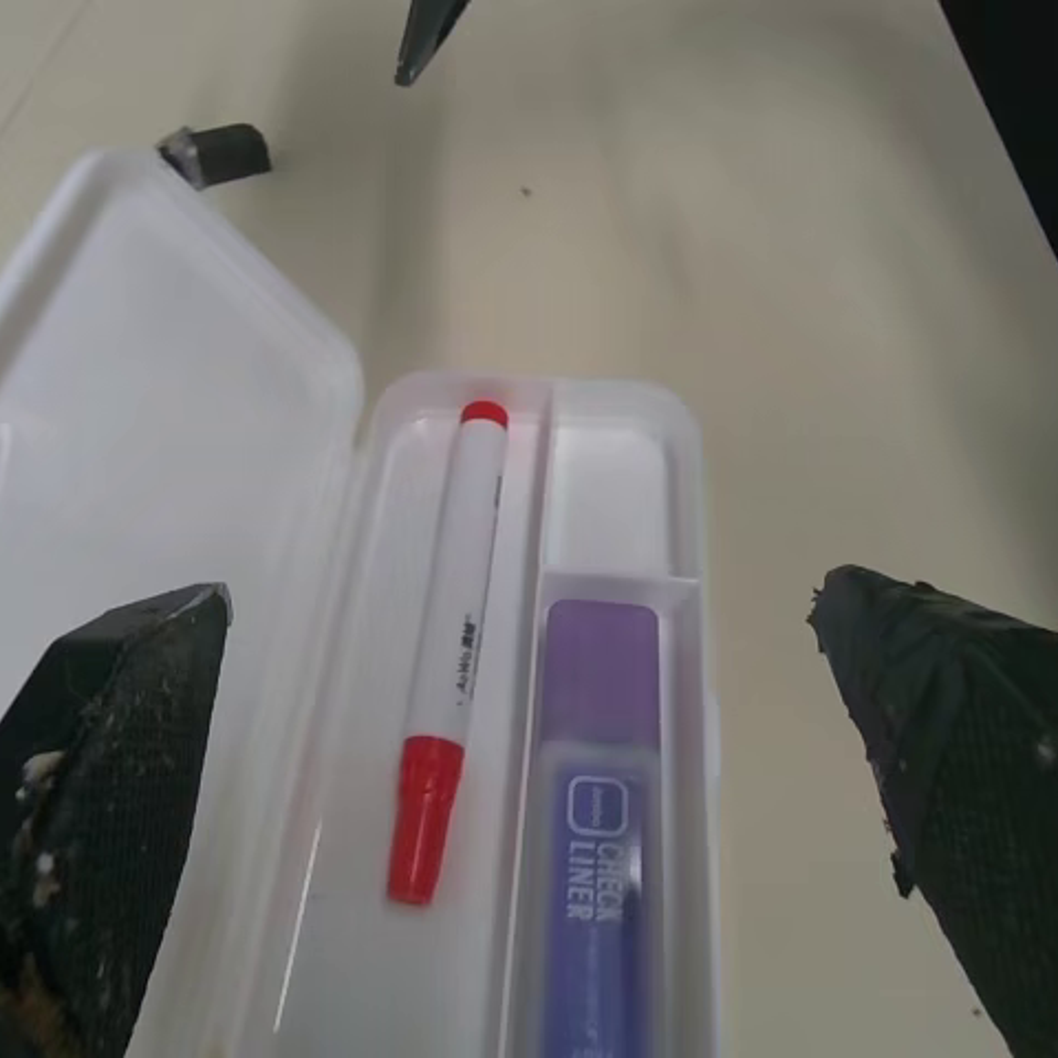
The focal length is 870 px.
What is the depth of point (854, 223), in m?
0.284
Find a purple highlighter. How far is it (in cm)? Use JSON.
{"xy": [600, 825], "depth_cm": 17.0}
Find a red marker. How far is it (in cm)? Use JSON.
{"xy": [446, 664], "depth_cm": 19.6}
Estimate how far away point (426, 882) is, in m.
0.172
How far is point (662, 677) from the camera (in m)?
0.197
